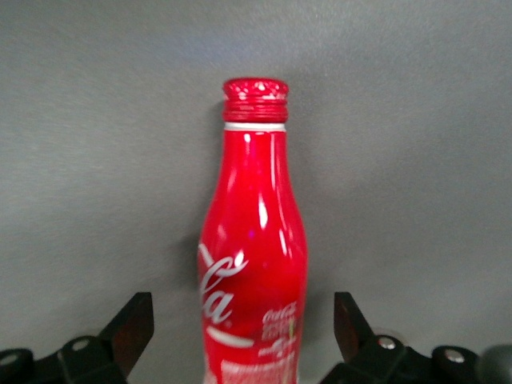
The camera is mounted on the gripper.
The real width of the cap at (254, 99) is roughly 1.7 centimeters.
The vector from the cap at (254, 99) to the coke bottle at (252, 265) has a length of 6.3 centimeters.
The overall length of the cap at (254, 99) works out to 2.5 centimeters.
